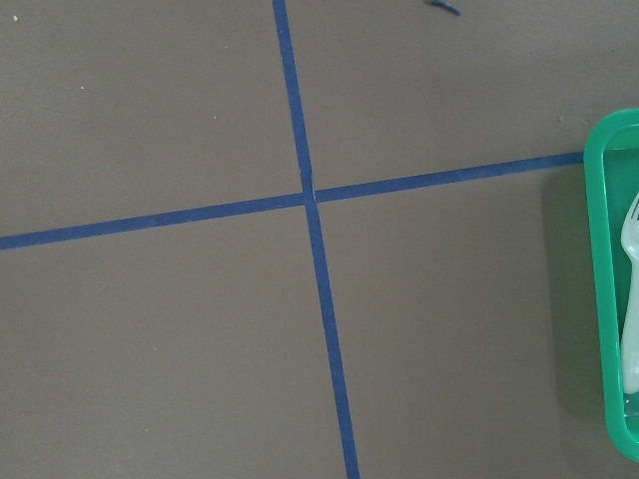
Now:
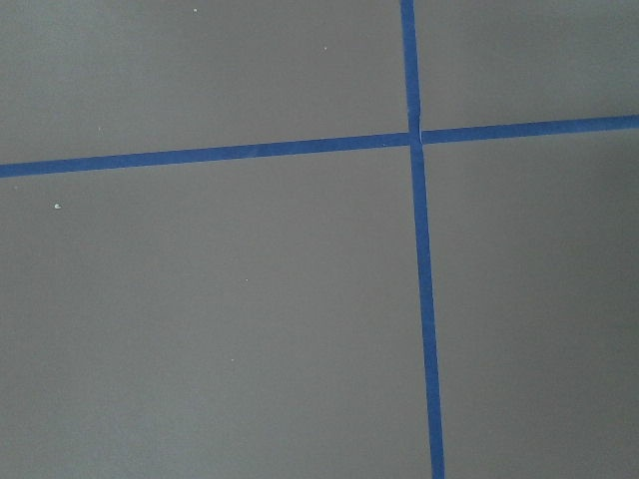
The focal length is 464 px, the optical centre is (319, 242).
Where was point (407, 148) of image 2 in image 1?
[303, 207]
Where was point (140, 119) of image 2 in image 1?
[34, 197]
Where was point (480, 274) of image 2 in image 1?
[382, 322]
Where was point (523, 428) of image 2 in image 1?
[435, 465]
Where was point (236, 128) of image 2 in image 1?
[133, 200]
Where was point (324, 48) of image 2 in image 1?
[215, 117]
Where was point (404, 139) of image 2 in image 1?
[299, 199]
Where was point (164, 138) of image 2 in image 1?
[60, 214]
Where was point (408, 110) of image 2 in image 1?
[300, 171]
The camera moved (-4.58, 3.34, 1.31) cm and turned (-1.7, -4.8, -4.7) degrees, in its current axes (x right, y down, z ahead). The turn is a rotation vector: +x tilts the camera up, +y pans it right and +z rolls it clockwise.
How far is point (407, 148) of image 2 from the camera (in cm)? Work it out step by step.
Match in image 1: (303, 207)
Lens distortion: small
With the camera's turn undone = (303, 207) rotated by (1.7, 4.8, 4.7) degrees = (345, 193)
Disparity in x = 345 - 407 = -62 px
Pixels from centre = 345 - 319 = 26 px
Depth = (focal length × move right - pixels from centre × move ahead) / disparity = (464 × (-4.58) - 26 × 1.31) / (-62) = (-2125.12 - 34.06) / (-62) = -2159.18 / (-62) = 34.8 cm
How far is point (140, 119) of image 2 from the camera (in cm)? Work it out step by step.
Match in image 1: (34, 197)
Lens distortion: small
With the camera's turn undone = (34, 197) rotated by (1.7, 4.8, 4.7) degrees = (89, 165)
Disparity in x = 89 - 140 = -51 px
Pixels from centre = 89 - 319 = -230 px
Depth = (focal length × move right - pixels from centre × move ahead) / disparity = (464 × (-4.58) - (-230) × 1.31) / (-51) = (-2125.12 - (-301.3)) / (-51) = -1823.82 / (-51) = 35.8 cm
